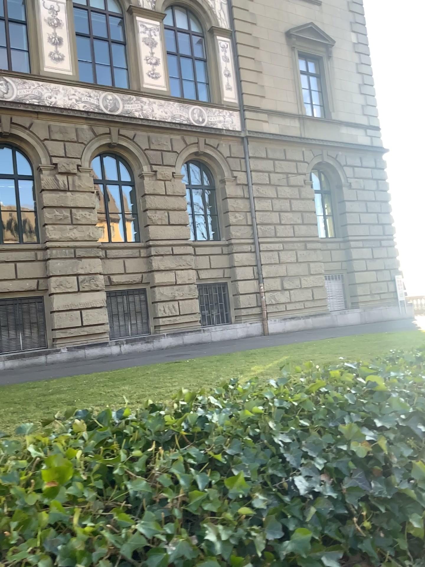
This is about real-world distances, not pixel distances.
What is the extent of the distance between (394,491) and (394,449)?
5.6 inches

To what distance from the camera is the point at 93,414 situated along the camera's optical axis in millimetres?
1500

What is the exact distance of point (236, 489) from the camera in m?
1.10

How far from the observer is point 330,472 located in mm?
1230

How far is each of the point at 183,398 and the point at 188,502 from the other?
49cm

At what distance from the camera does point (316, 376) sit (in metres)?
1.79

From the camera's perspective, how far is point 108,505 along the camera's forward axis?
3.48ft

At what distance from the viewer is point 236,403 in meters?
1.55

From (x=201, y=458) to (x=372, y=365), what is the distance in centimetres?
103

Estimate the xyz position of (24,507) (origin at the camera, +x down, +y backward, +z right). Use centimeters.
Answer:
(50, -102, -41)

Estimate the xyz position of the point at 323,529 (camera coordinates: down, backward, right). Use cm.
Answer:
(58, -107, 26)

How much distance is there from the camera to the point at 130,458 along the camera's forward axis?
48.9 inches

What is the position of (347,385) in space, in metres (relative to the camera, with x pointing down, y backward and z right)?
(0.38, -1.66, 0.48)

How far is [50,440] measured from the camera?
49.7 inches

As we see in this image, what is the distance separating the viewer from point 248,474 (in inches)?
45.7
